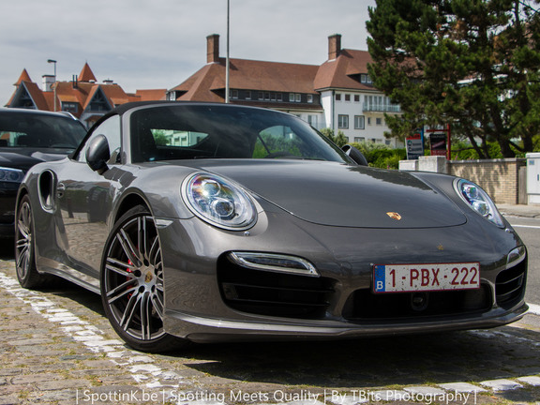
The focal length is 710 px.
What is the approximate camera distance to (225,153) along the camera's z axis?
432cm

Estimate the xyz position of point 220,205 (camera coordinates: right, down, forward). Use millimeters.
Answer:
(-227, 15, 3283)

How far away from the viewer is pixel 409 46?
28496mm

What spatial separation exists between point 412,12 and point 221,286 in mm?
28508

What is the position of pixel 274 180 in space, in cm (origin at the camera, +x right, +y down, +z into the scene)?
(2, -11, 366)

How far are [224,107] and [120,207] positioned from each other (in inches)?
48.1

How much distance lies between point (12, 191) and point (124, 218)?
13.4ft

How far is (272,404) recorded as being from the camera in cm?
270

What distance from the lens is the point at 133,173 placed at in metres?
3.92

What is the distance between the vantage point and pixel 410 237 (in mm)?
3250

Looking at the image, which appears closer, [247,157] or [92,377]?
[92,377]

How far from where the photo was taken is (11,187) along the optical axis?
7.35 metres

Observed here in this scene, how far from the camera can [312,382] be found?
3.03 m

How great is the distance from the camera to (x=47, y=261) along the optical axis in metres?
5.16

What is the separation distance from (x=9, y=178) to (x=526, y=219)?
41.2 ft

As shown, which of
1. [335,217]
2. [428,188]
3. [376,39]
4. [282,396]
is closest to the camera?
[282,396]

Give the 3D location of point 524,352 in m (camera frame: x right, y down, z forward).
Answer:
(1.34, 0.79, 3.72)

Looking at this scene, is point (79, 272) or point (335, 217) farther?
point (79, 272)

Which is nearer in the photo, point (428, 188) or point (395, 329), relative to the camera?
point (395, 329)

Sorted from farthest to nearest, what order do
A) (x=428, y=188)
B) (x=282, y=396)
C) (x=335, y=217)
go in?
(x=428, y=188)
(x=335, y=217)
(x=282, y=396)

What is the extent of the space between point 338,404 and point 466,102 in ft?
81.3

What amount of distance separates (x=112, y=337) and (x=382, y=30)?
30.7 metres
